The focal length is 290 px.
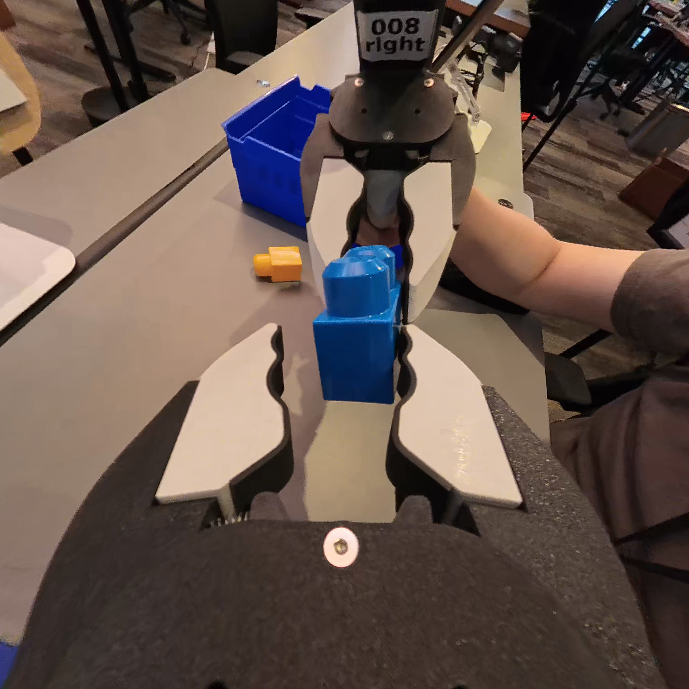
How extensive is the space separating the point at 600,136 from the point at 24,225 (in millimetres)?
4538

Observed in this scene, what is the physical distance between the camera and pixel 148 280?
0.341 metres

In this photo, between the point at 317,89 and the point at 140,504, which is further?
the point at 317,89

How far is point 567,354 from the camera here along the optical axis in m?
0.882

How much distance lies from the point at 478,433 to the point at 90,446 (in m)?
0.315

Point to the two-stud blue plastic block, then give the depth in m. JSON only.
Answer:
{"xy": [354, 335], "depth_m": 0.112}

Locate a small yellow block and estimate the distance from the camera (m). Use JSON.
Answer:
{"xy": [277, 263], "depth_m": 0.352}

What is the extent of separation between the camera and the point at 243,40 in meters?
1.009

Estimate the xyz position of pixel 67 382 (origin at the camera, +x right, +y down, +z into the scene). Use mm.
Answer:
(-260, 35, 271)

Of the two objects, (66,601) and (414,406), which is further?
(414,406)

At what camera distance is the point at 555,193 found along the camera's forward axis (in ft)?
7.250

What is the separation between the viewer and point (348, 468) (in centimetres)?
28.6

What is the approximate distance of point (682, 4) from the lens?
11.005 ft

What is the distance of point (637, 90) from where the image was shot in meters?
3.420

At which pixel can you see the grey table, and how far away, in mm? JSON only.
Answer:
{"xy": [130, 317], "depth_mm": 315}

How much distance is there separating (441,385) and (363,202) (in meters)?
0.126

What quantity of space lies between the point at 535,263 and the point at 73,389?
530 millimetres

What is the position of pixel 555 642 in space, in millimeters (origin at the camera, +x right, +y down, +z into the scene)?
(29, 41, 40)

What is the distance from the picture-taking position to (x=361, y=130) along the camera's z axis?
6.59 inches

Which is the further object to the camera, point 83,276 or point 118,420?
point 83,276
